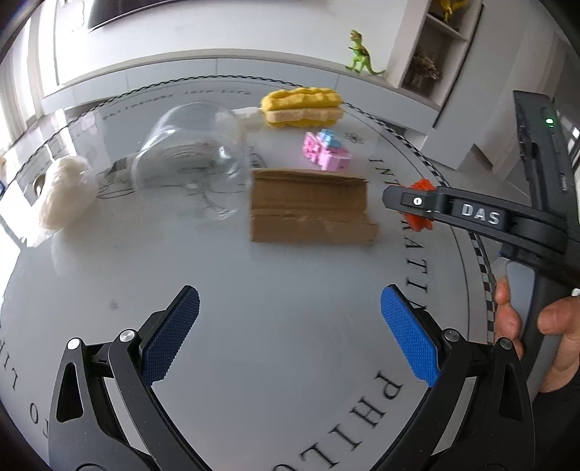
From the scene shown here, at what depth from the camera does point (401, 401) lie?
0.349 feet

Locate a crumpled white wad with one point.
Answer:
[63, 191]

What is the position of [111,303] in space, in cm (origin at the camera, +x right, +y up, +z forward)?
(-12.7, -5.1, 11.5)

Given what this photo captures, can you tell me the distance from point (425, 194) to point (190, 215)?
0.588 feet

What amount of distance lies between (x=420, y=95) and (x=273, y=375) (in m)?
1.442

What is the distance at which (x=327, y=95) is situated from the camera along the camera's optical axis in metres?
0.260

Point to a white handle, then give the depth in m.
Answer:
(249, 112), 0.255 m

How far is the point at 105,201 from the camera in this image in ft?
0.538

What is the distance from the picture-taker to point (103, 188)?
0.569ft

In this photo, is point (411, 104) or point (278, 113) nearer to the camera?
point (278, 113)

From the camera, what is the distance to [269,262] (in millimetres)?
159

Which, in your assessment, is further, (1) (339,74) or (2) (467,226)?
(1) (339,74)

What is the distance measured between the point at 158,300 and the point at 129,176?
0.405 ft

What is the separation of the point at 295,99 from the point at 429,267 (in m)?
0.247

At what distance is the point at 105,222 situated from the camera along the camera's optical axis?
151mm

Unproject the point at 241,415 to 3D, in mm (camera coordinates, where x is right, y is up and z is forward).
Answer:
(-29, -105, 94)

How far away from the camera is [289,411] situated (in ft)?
0.326

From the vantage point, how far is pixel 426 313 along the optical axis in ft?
0.257

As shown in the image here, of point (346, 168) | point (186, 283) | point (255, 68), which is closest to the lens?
point (186, 283)

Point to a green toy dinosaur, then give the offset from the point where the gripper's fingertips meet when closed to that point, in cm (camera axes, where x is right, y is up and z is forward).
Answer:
(360, 54), offset (37.7, 100.3, 76.6)
